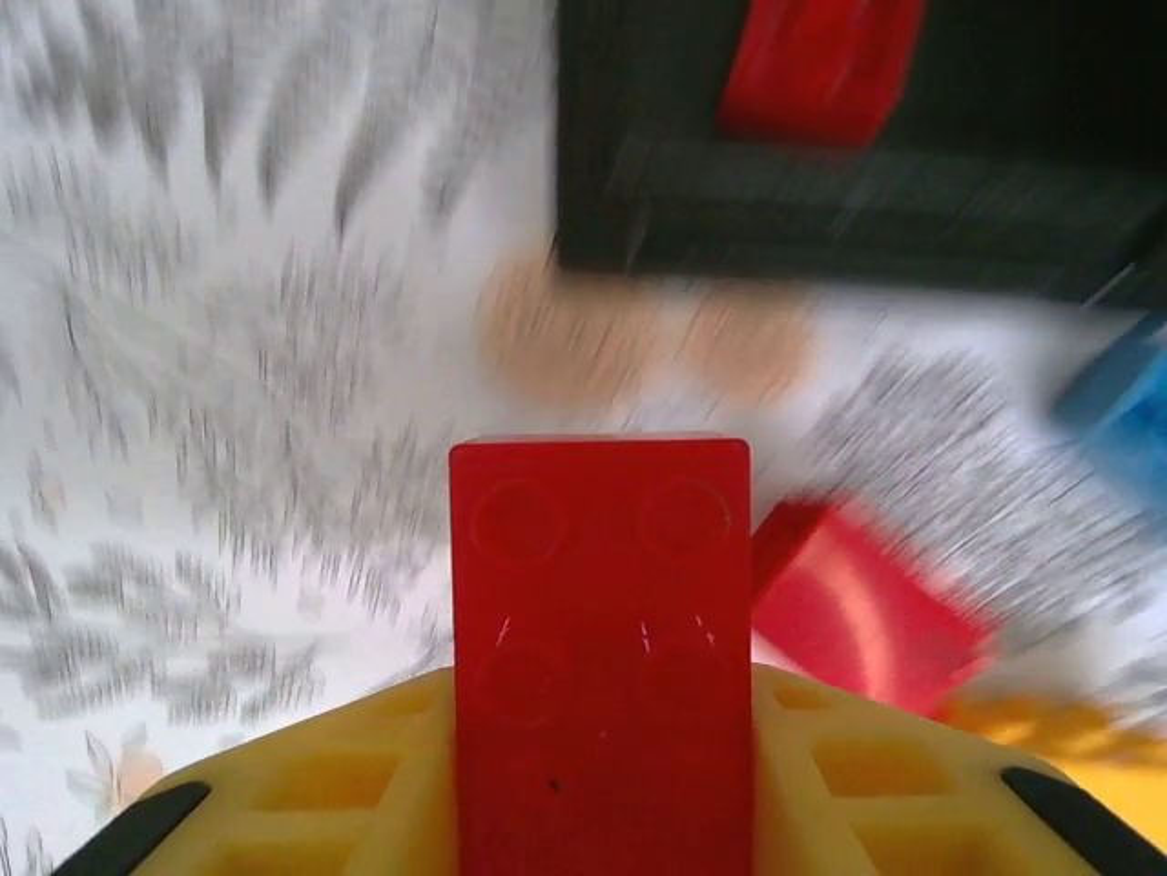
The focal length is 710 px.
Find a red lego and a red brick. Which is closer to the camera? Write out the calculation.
Red lego: at (602, 568), depth ≈ 7.5 cm
Red brick: at (821, 62), depth ≈ 14.2 cm
Compare the depths: 7.5 < 14.2
Closer to the camera: red lego
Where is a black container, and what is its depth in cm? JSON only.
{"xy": [857, 203], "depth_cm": 12.3}
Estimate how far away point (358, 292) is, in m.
0.162
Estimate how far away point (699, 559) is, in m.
0.074
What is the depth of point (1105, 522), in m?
0.162
